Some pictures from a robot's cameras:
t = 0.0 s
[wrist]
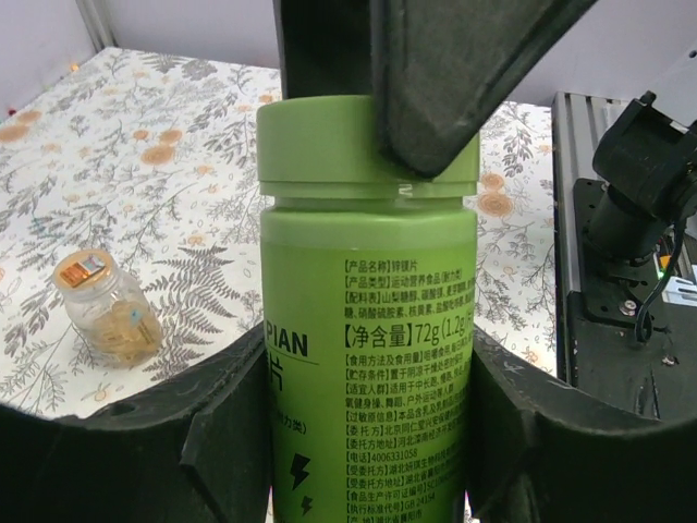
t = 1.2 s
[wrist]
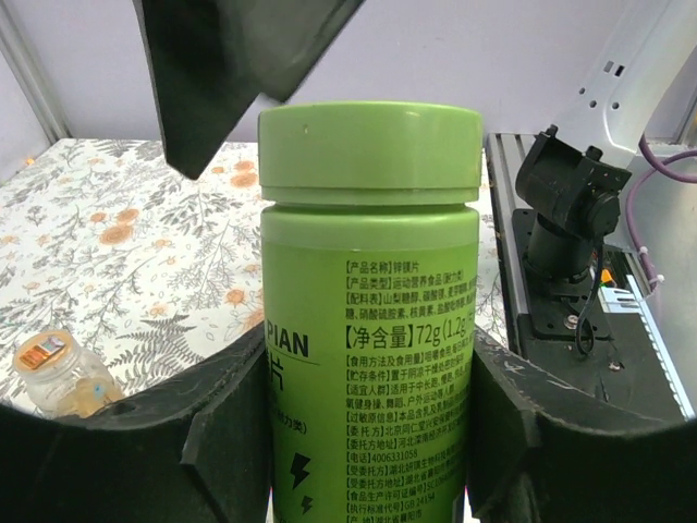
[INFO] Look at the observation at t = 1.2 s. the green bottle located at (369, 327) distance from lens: 4 inches
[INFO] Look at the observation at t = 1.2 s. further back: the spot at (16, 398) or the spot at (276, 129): the spot at (16, 398)
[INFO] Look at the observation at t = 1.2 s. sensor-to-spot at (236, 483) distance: 4 inches
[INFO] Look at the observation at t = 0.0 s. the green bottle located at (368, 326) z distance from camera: 3 inches
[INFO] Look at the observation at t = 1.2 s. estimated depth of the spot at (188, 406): 3 inches
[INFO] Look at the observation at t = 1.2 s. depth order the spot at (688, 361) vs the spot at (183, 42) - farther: the spot at (688, 361)
